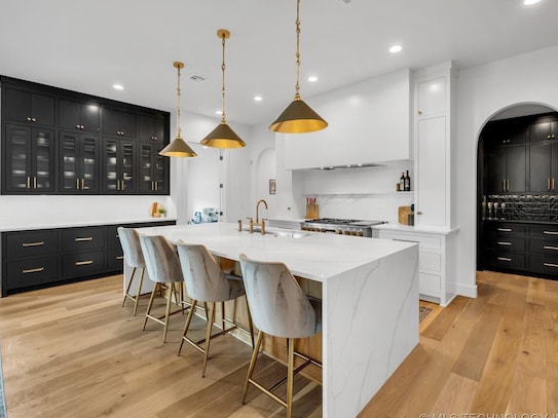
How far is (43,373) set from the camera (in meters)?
2.18

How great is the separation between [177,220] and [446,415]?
498 cm

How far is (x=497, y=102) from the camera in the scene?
11.7ft

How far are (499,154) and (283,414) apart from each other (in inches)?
207

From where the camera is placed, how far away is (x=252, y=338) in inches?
95.3

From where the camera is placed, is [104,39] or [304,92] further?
[304,92]

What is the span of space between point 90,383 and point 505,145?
615 centimetres

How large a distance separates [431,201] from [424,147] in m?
0.69

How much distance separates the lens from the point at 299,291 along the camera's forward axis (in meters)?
1.59

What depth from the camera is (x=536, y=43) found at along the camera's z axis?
317cm

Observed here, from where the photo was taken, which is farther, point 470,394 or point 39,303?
point 39,303

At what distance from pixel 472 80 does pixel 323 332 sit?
3.79 m

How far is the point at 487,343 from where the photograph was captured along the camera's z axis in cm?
258

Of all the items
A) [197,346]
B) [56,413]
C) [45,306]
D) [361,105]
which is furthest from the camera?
[361,105]

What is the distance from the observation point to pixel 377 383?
1954mm

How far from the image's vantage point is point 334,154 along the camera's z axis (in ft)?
15.0

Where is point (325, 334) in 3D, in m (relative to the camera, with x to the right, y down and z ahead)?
(0.23, 0.63, 1.51)

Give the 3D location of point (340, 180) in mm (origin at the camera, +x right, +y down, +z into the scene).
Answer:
(1035, -481, 5112)

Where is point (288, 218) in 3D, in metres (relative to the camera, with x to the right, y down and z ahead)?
(0.17, 0.17, 5.54)

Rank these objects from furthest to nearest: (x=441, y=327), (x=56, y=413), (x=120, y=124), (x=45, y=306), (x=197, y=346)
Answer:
(x=120, y=124), (x=45, y=306), (x=441, y=327), (x=197, y=346), (x=56, y=413)

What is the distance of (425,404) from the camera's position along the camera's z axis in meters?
1.85

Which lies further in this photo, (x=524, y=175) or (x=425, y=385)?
(x=524, y=175)

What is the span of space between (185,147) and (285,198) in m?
2.55
